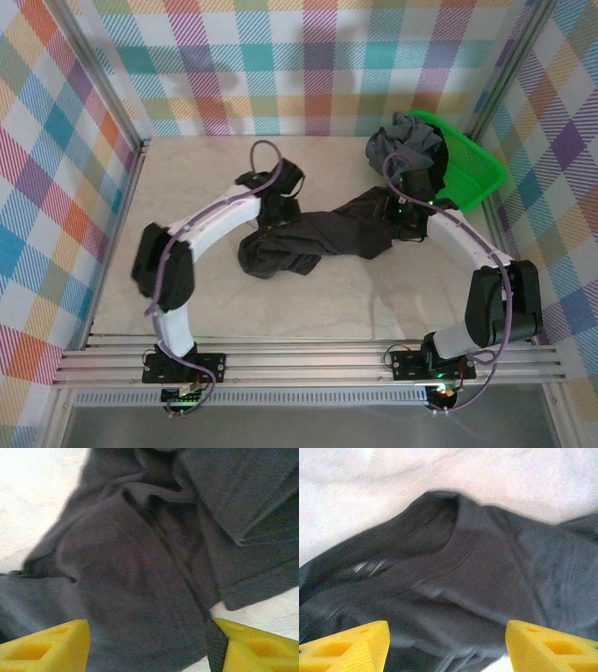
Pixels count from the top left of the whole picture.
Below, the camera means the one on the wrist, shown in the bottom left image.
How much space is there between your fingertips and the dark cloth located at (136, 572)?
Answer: approx. 10.0cm
